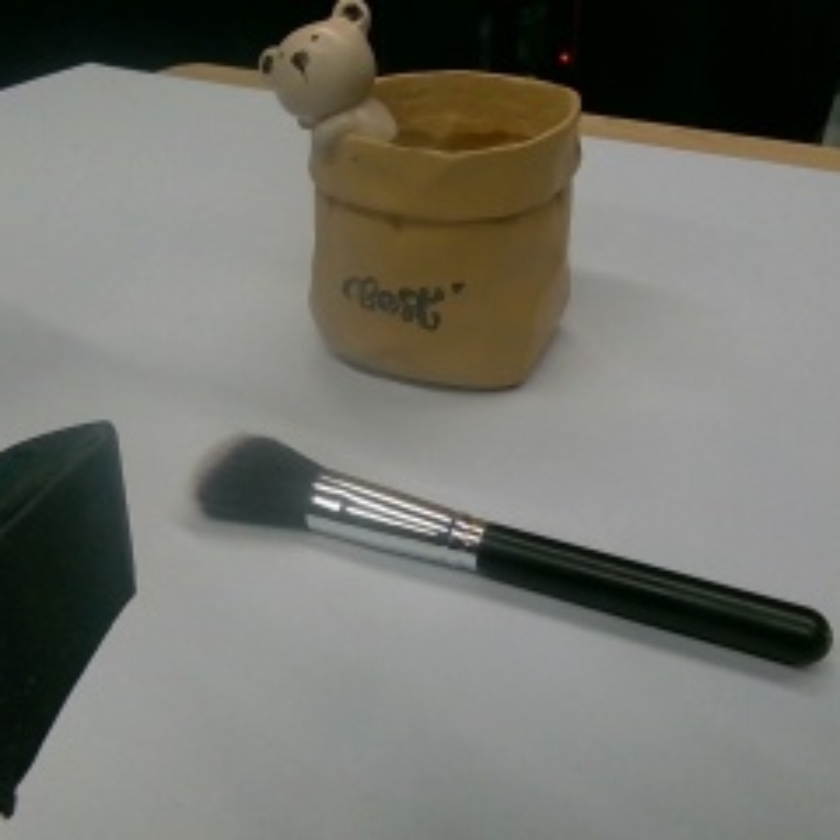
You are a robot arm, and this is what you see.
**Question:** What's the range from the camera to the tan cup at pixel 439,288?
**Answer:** 21.2 cm

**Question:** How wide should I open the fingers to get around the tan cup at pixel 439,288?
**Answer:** 7.1 cm

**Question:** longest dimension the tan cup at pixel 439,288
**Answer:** 10.0 cm

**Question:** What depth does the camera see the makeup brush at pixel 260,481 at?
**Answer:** 19.3 cm

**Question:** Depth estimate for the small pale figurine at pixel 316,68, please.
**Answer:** 19.0 cm

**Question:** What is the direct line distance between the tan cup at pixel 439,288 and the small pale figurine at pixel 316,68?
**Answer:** 6.4 cm

